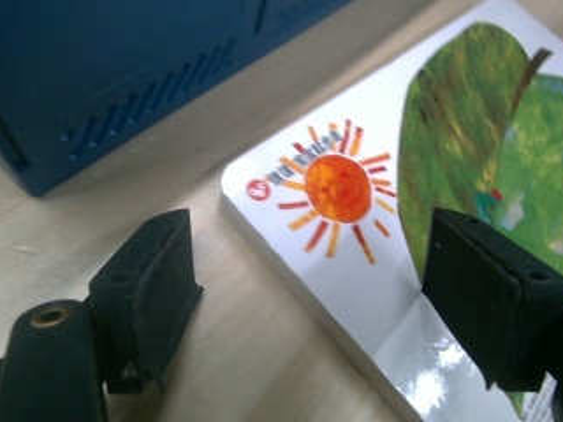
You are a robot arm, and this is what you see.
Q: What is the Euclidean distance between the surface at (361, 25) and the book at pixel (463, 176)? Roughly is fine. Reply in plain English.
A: About 89 millimetres apart.
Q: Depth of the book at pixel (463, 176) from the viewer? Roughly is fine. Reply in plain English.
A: About 126 millimetres.
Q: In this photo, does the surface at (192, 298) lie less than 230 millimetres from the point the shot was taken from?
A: yes
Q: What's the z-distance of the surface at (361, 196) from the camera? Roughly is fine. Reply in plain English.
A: 123 millimetres or so.
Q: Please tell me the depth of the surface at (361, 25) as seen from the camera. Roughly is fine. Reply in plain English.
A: The surface at (361, 25) sits about 173 millimetres away.
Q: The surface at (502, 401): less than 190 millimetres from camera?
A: yes
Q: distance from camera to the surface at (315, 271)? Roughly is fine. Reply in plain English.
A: The camera is 109 millimetres from the surface at (315, 271).
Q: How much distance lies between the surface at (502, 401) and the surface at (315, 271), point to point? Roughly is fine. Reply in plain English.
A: Straight line: 54 millimetres.
